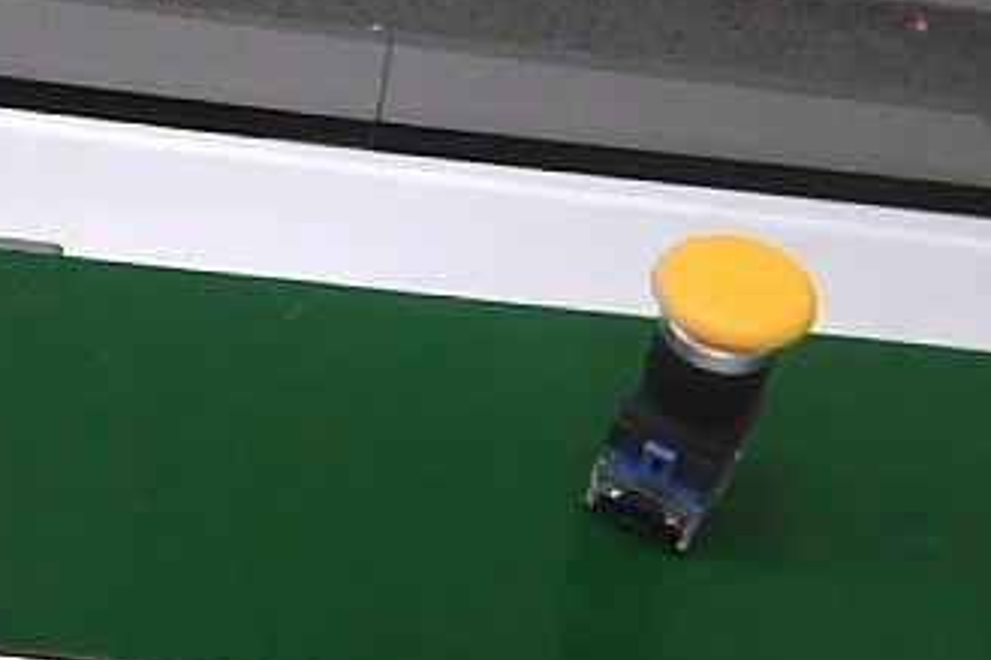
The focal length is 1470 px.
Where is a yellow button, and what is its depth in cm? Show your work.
Position in the image: (739, 293)
Endpoints: (658, 295), (814, 295)
Size in the image = 814 - 658 = 156 px
Real size: about 3.6 cm
Depth = focal length * real size / size in the image = 1470 * 3.6 / 156 = 33.9 cm
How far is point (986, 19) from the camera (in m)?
0.556
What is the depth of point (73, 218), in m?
0.568
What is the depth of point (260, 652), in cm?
34.9
